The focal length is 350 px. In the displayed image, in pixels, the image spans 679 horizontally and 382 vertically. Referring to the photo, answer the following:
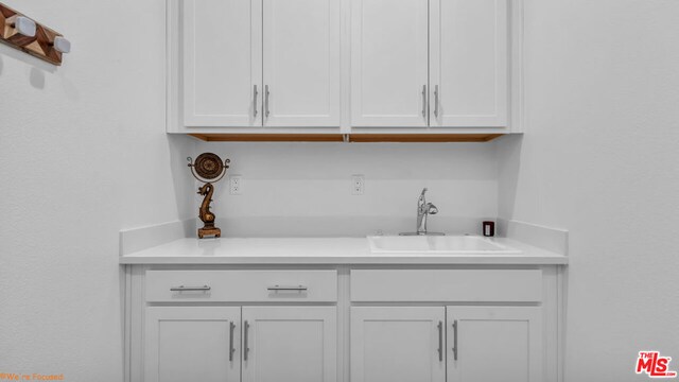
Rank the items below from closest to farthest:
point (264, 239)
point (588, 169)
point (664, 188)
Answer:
point (664, 188), point (588, 169), point (264, 239)

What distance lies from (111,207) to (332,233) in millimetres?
1101

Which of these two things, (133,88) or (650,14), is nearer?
(650,14)

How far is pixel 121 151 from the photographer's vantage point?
1375mm

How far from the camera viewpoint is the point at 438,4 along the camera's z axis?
1.71 meters

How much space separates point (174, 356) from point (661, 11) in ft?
6.48

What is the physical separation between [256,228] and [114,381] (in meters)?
0.95

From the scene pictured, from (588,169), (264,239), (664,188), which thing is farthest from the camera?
(264,239)

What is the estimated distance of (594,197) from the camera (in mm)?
1228

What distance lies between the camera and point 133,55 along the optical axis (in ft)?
4.78

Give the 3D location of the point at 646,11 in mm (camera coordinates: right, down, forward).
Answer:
(891, -522, 1011)

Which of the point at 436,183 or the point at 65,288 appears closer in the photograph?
the point at 65,288

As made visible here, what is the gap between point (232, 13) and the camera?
1.71 m

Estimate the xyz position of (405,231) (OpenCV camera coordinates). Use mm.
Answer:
(388, 239, 2039)

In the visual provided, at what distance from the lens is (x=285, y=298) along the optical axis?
140 centimetres

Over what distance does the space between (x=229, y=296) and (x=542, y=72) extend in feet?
5.44

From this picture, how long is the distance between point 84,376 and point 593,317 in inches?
69.1

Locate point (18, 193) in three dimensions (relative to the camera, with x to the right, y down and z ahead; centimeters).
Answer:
(-86, 1, 94)

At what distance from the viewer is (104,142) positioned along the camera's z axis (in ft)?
4.18

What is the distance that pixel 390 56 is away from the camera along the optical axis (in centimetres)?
172

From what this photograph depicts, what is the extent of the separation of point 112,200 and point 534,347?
1.74m

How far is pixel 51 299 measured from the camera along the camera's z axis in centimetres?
103

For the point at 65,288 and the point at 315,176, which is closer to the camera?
the point at 65,288
